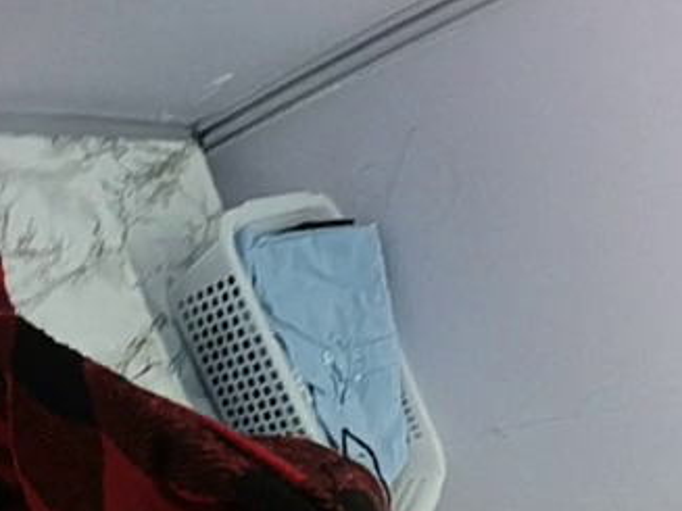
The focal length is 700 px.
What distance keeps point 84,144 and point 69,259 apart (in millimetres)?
123

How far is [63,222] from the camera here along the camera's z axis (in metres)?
0.54

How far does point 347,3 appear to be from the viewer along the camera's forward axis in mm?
645

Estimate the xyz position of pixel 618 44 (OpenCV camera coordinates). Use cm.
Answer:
(29.0, -21.7, 67.2)

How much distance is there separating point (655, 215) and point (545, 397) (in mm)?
229

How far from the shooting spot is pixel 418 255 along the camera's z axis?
2.542 ft

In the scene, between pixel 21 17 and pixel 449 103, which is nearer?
pixel 21 17

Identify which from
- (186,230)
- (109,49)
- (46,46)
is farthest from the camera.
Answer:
(186,230)

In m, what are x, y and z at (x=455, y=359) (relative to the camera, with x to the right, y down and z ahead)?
(0.127, 0.116, 0.771)

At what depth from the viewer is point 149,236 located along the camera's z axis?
2.081 feet

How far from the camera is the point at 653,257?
2.243ft

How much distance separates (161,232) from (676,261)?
0.52 m

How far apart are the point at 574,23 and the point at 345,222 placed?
32.8 centimetres

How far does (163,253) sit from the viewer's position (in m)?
0.64

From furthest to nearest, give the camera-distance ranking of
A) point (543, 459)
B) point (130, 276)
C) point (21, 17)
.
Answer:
point (543, 459) > point (130, 276) > point (21, 17)

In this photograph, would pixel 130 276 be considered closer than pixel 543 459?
Yes

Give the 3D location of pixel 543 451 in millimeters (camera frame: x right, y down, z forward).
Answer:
(226, 220, 746)

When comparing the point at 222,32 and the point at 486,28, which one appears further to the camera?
the point at 486,28

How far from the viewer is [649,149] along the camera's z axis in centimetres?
67.3

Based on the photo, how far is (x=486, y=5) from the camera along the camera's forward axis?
2.330ft

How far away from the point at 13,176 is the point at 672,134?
2.031 feet

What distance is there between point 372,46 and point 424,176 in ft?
0.50

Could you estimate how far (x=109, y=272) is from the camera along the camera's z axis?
56.8cm
